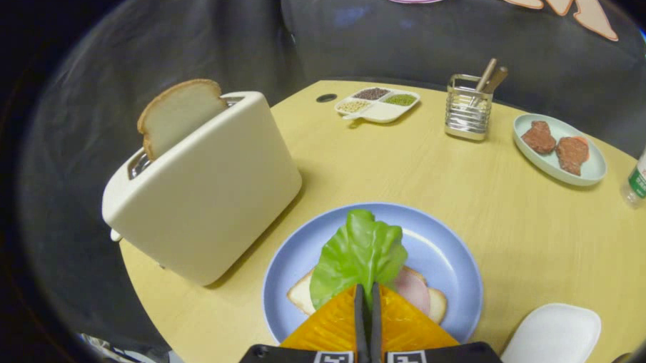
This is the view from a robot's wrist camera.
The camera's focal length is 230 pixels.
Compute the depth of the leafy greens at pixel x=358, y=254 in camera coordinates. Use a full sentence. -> The range from the camera to the leafy greens at pixel x=358, y=254 is 143 millimetres.
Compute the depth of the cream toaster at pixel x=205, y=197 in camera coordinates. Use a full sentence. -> The range from the camera to the cream toaster at pixel x=205, y=197 is 215 millimetres.
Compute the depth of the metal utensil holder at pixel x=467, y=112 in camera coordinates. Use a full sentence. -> The range from the camera to the metal utensil holder at pixel x=467, y=112 is 316 millimetres.
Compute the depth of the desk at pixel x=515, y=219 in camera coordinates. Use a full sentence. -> The range from the camera to the desk at pixel x=515, y=219 is 216 millimetres.
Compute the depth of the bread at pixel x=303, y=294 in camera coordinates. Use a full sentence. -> The range from the camera to the bread at pixel x=303, y=294 is 193 millimetres.
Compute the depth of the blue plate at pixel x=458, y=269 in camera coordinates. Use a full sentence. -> The range from the camera to the blue plate at pixel x=458, y=269 is 182 millimetres.
